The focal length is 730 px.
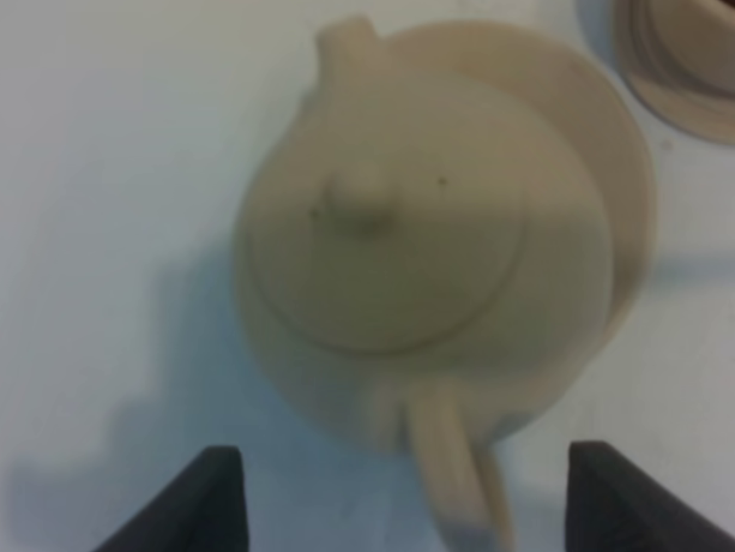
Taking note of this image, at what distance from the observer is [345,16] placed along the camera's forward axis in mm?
217

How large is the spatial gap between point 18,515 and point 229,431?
3.00 inches

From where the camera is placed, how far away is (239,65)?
22.6 cm

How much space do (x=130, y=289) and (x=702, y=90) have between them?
17.1cm

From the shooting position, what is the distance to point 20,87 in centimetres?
24.3

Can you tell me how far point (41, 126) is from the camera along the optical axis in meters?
0.240

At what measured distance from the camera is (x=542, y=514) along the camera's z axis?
0.187 m

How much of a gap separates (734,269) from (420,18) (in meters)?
0.110

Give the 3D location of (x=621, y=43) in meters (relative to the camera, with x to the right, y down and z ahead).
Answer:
(0.068, -0.062, 0.197)

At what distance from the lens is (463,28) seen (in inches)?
8.22

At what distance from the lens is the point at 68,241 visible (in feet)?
0.762

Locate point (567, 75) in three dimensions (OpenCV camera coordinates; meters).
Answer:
(0.054, -0.054, 0.198)

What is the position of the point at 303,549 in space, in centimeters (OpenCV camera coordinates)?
(-1.8, 7.6, 20.4)

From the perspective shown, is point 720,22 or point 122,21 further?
point 122,21

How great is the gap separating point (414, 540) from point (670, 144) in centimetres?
12.4

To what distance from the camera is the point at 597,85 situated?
19.5cm

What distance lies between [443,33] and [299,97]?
0.152 feet

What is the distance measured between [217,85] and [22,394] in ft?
0.372

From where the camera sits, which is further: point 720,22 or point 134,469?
point 134,469

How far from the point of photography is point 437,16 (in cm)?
21.2
